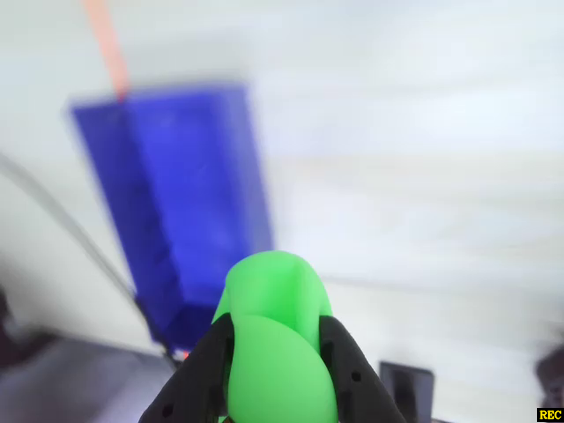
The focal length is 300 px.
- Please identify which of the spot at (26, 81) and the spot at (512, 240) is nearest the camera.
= spot at (512, 240)
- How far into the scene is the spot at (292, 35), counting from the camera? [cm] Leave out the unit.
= 22.7
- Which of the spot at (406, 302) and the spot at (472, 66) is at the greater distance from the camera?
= spot at (406, 302)
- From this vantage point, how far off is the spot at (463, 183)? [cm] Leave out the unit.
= 21.7
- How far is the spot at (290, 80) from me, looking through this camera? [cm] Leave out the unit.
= 23.6
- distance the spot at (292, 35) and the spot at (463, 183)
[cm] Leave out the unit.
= 16.4
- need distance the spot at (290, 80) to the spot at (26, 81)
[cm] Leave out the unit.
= 29.0
